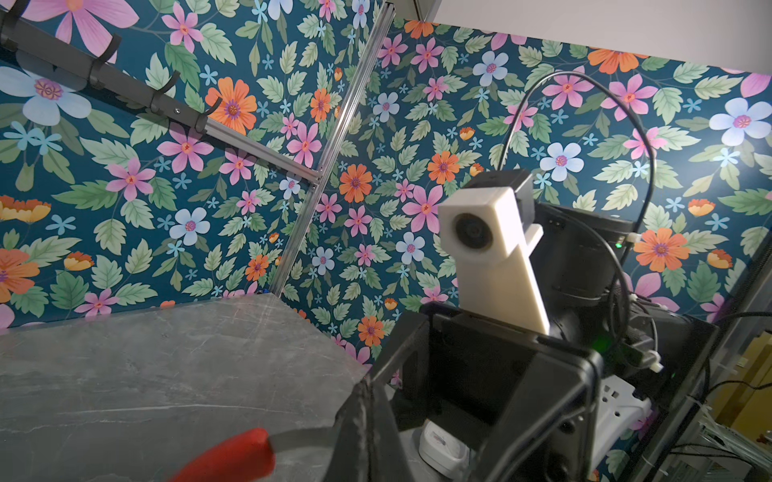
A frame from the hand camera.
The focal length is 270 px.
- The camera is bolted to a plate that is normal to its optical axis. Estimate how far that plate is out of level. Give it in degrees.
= 85
